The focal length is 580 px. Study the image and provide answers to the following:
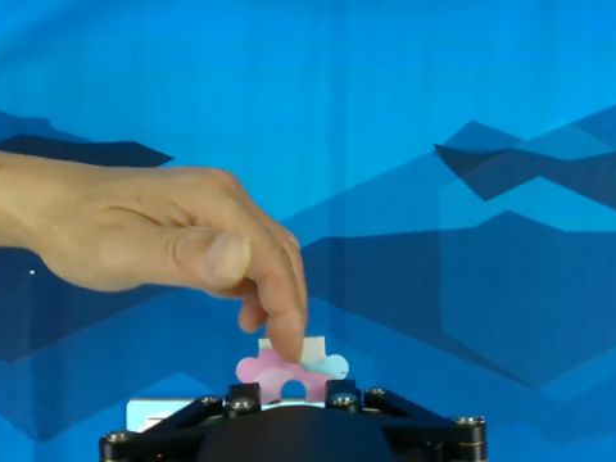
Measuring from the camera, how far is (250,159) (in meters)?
0.407

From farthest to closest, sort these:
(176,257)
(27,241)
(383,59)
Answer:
(383,59), (27,241), (176,257)

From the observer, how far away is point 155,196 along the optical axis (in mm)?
242

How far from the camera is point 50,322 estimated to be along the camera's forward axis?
0.409 metres

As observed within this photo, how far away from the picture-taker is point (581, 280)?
417mm

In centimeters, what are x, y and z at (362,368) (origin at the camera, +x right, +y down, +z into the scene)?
(3.9, 9.9, 41.6)

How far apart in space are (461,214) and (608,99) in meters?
0.129

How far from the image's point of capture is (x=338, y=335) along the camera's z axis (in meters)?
0.414

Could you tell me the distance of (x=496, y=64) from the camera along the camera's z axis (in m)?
0.407

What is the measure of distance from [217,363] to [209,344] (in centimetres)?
1.5

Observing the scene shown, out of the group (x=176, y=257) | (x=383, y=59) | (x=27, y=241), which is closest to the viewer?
(x=176, y=257)

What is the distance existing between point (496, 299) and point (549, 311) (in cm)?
3.9

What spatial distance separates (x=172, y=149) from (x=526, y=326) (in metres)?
0.281

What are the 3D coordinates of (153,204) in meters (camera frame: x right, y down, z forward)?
(-0.065, -0.011, 0.241)

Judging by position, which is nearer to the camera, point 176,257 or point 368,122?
point 176,257

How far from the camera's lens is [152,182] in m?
0.245

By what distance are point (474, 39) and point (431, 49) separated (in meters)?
0.030

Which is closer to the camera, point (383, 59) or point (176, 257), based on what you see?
point (176, 257)

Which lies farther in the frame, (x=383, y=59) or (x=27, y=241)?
(x=383, y=59)

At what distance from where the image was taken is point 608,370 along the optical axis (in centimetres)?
42.0

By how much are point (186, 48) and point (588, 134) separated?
286 mm

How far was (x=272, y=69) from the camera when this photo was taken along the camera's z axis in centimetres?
40.4

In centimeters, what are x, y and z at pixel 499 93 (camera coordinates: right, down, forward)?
(13.3, -9.6, 40.8)
